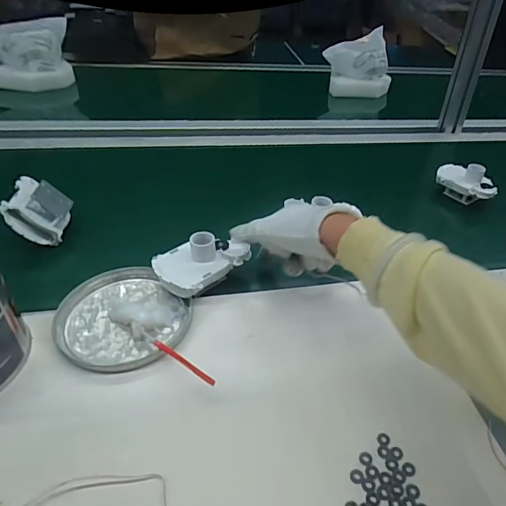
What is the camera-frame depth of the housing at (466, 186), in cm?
68.2
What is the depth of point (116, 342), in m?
0.421
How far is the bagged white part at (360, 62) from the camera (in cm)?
107.7
